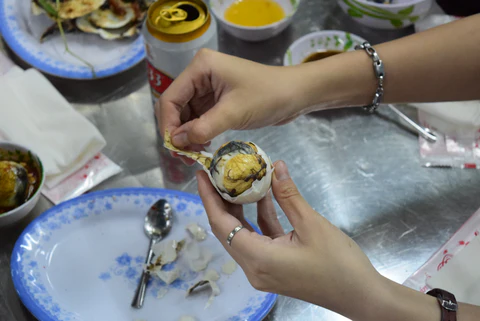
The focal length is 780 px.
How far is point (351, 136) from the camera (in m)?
0.896
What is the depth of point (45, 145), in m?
0.839
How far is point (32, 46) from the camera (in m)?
0.923
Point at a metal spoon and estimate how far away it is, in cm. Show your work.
Position in the image: (155, 235)
Edges: (137, 308), (163, 199)
Size in pixels = sqrt((163 - 137)^2 + (308 - 199)^2) = 112 px
Real size ≈ 11.3 cm
Distance = focal length * real size / size in pixels = 780 * 11.3 / 112 = 78.7 cm
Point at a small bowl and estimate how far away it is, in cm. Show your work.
Position in the image: (320, 45)
Edges: (284, 55), (364, 39)
Size in pixels = sqrt((364 - 284)^2 + (55 - 39)^2) = 82 px
Real size ≈ 9.6 cm
Distance = focal length * real size / size in pixels = 780 * 9.6 / 82 = 91.3 cm
